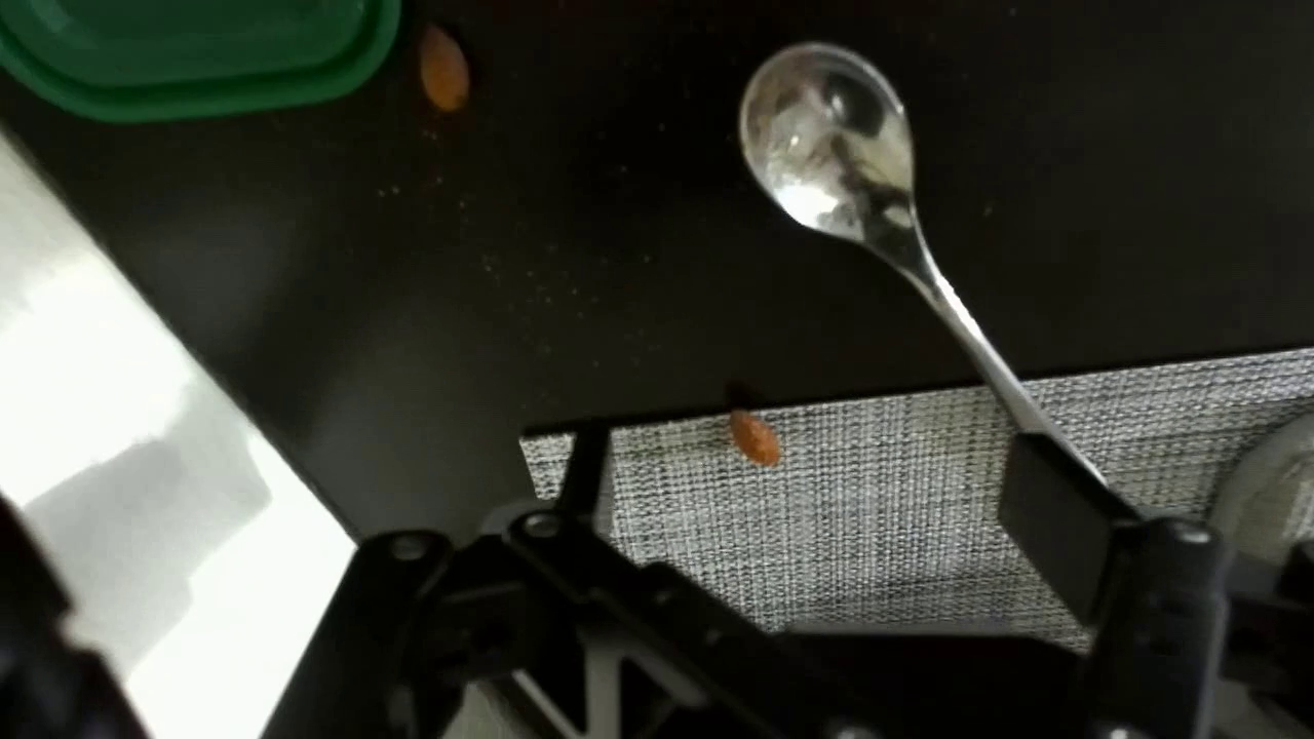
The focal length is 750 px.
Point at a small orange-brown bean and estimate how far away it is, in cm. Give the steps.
Position in the image: (750, 429)
Opposite edges: (730, 414), (778, 462)
Size in the image = √((778 - 730)² + (462 - 414)²) = 68 px
Real size ≈ 2.0 cm
Depth = focal length · real size / size in the image = 750 · 2.0 / 68 = 22.1 cm
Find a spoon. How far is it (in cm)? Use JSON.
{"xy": [823, 124], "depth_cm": 15.8}
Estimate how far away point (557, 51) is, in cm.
16.7
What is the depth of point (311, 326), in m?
0.201
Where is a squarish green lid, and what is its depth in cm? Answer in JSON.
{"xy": [129, 60], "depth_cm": 16.4}
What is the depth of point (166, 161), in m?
0.179
